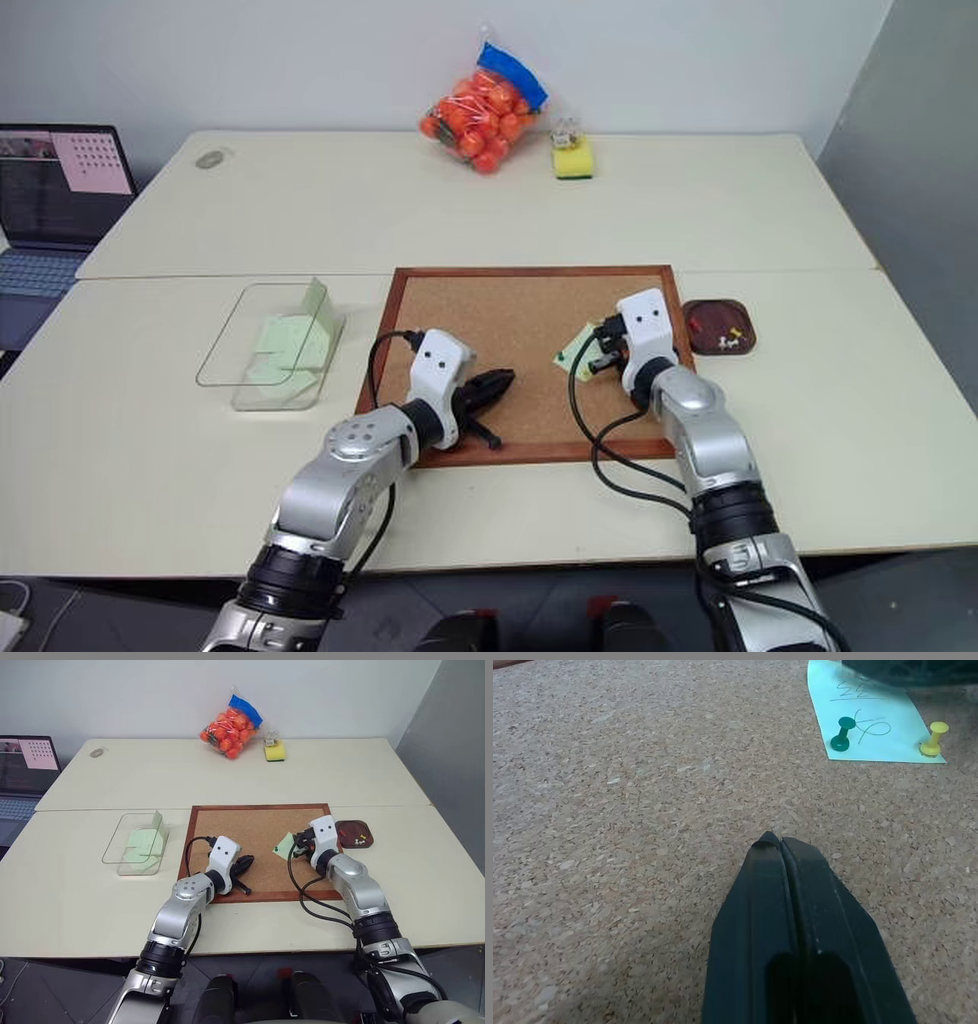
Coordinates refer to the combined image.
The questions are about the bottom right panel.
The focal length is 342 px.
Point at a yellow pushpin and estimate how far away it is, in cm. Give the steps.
Position in the image: (934, 737)
Edges: (928, 755), (939, 721)
Size in pixels = √((939 − 928)² + (755 − 721)²) = 36 px
Real size ≈ 1.4 cm
Depth = focal length × real size / size in pixels = 342 × 1.4 / 36 = 13.3 cm
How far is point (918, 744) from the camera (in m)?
0.150
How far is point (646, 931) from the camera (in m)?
0.090
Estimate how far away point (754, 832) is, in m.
0.113
